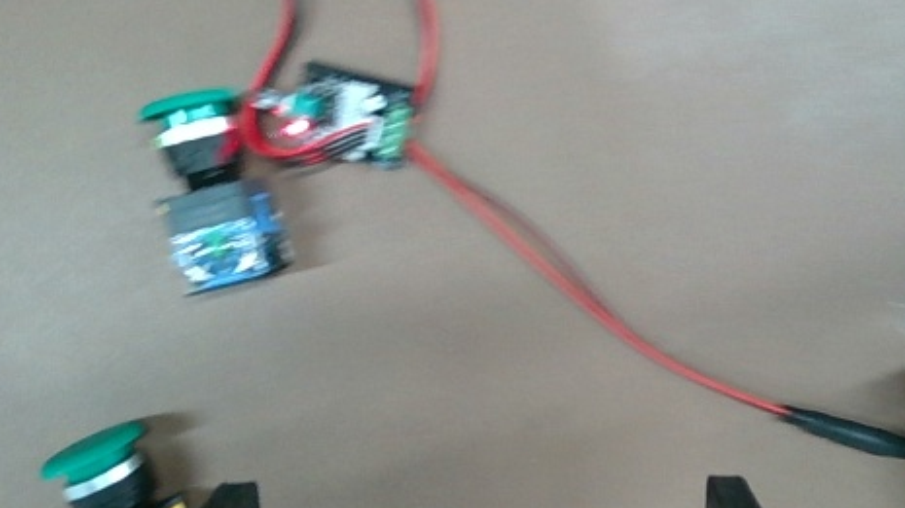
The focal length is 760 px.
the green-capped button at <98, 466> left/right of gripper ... Left
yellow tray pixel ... Not in frame
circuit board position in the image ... <345, 115>
